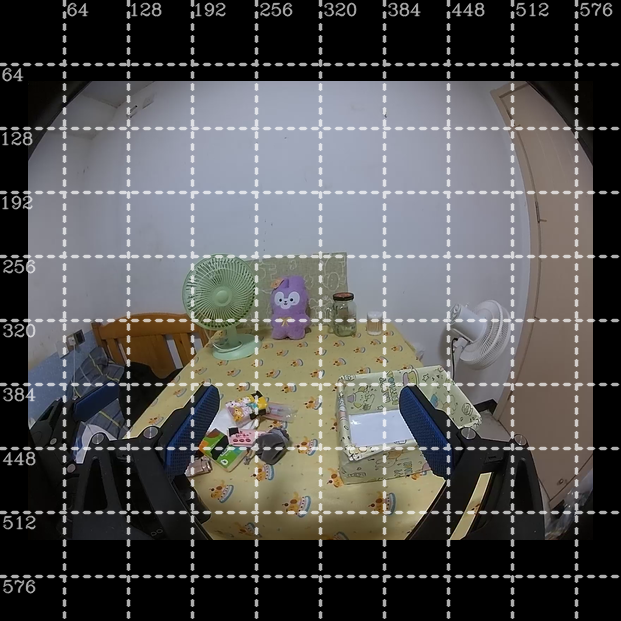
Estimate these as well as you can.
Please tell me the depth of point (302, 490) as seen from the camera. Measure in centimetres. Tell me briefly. The estimated depth of point (302, 490) from the camera is 24.6cm.
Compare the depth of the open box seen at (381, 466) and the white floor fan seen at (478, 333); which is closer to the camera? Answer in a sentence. In the comparison between the open box seen at (381, 466) and the white floor fan seen at (478, 333), the closer to the camera is the open box.
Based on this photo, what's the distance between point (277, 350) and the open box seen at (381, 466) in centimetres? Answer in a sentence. The actual distance between point (277, 350) and the open box seen at (381, 466) is close to 51.5cm.
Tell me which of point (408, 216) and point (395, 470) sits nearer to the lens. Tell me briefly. Depth-wise, of point (408, 216) and point (395, 470), the nearer is point (395, 470).
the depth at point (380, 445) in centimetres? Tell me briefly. Looking through the camera, point (380, 445) is about 21.0cm away.
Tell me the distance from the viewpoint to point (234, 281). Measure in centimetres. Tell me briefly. Along the camera's viewing axis, point (234, 281) is 55.4cm out.
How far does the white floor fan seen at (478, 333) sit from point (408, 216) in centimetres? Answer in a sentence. A string stretched from point (408, 216) to the white floor fan seen at (478, 333) would measure 51.8cm.
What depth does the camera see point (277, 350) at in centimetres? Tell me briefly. The distance between the lens and point (277, 350) is 68.9cm.
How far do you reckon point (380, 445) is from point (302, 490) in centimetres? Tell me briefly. The distance of point (380, 445) from point (302, 490) is about 14.0cm.
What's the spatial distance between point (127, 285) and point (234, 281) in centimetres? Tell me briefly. Measured in 3D, the distance from point (127, 285) to point (234, 281) is 76.9cm.
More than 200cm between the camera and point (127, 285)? no
